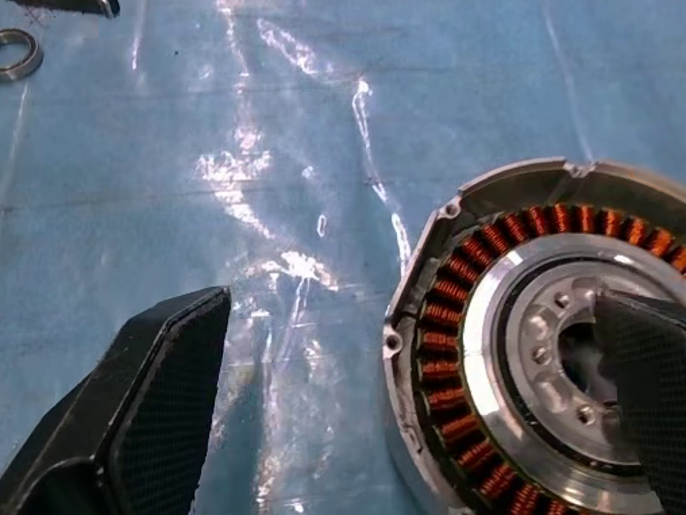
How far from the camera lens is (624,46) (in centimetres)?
19.7

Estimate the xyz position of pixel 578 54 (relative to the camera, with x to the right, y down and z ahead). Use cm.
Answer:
(8.7, -7.4, 19.4)

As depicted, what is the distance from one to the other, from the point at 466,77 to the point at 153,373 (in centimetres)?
15.5

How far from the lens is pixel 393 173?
164 millimetres

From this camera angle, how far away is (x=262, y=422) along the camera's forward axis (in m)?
0.127

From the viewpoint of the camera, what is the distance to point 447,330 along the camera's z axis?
0.117 metres

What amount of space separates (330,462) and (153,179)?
9.5 centimetres

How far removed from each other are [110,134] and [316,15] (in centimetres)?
8.6

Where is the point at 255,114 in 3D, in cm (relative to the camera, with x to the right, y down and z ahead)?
(-2.8, -4.6, 17.3)

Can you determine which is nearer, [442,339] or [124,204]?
[442,339]

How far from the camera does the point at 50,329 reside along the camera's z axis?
137 mm

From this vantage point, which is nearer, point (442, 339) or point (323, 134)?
point (442, 339)

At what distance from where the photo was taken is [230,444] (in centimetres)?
12.5

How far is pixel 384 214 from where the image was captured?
0.513 feet

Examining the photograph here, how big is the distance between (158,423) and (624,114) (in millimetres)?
179

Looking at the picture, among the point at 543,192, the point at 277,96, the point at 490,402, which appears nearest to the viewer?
the point at 490,402

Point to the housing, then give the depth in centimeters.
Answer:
(573, 376), 11.7 centimeters

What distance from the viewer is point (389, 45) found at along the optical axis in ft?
0.624

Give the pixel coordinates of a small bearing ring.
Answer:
(6, 56)
